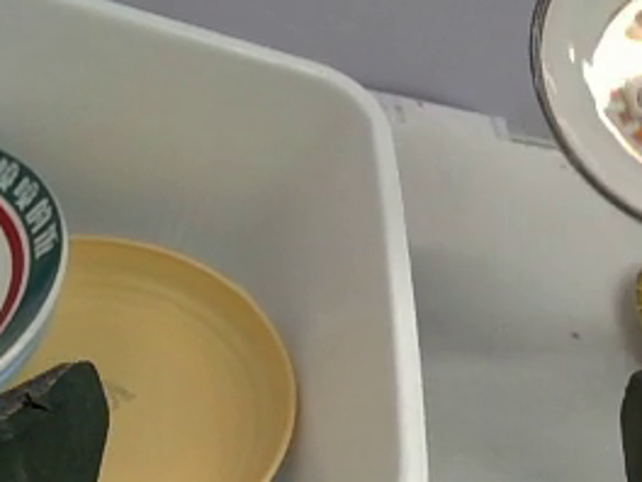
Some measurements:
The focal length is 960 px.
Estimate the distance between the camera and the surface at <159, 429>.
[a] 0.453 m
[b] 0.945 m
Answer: a
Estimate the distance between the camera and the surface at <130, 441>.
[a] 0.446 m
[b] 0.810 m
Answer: a
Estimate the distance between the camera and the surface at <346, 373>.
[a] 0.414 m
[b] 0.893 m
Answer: a
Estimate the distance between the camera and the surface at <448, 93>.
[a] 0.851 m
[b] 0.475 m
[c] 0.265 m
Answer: a
